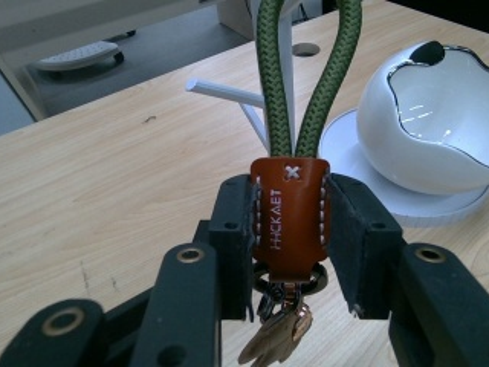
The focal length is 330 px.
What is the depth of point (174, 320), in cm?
5.4
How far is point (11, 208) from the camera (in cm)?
34.5
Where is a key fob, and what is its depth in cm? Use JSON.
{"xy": [289, 219], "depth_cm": 9.4}
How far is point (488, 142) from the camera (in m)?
0.284
